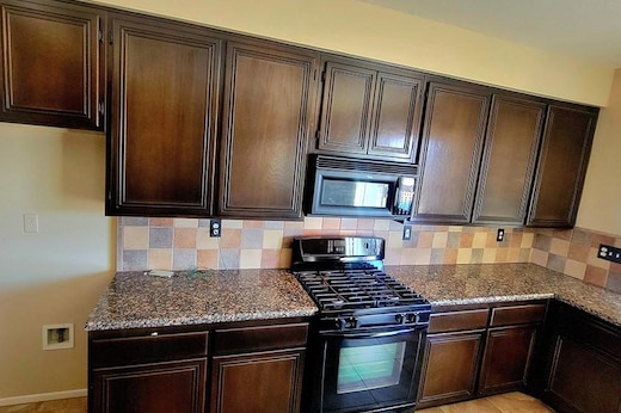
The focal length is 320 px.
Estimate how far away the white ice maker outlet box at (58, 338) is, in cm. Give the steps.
Opposite edges: (42, 336), (73, 336)
Real size ≈ 20.2 cm
Size in pixels = 73 - 42 = 31 px
Distance from the camera = focal length × real size / size in pixels = 320 × 20.2 / 31 = 208.5 cm
